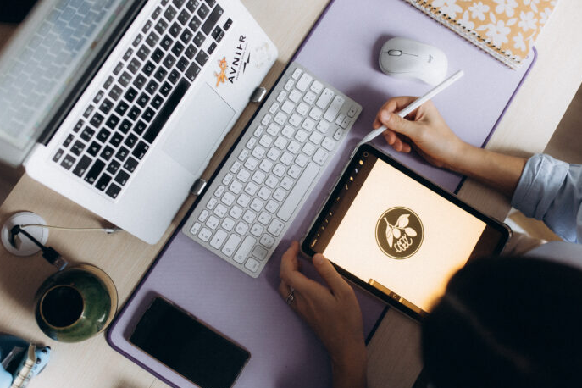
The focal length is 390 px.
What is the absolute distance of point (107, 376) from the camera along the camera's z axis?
0.63 metres

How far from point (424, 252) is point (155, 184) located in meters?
0.43

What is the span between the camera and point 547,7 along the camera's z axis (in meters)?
0.70

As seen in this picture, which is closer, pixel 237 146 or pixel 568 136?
pixel 237 146

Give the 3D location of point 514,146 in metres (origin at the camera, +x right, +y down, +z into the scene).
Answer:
(0.42, -0.09, 0.74)

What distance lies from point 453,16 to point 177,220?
613 mm

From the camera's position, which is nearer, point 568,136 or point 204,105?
point 204,105

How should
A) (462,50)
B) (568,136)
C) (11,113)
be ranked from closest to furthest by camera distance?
(11,113) < (462,50) < (568,136)

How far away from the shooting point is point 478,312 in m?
0.48

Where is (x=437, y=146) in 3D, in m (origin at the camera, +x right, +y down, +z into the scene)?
(0.25, -0.08, 0.68)

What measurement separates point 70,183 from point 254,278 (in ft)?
1.05

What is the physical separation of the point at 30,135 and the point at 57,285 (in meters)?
0.25

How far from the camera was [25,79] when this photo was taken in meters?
0.41

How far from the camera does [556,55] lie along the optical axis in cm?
76

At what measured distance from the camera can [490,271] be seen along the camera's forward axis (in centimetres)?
51

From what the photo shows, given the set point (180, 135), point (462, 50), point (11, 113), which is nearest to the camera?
point (11, 113)

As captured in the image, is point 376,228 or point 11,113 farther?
point 376,228

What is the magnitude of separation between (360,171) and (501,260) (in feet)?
0.78

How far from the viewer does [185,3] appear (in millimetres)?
504

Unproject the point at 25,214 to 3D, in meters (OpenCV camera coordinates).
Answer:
(-0.43, 0.03, 0.64)

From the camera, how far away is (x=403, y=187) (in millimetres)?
643

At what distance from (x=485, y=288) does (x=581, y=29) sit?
62 cm

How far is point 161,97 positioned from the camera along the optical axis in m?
0.53
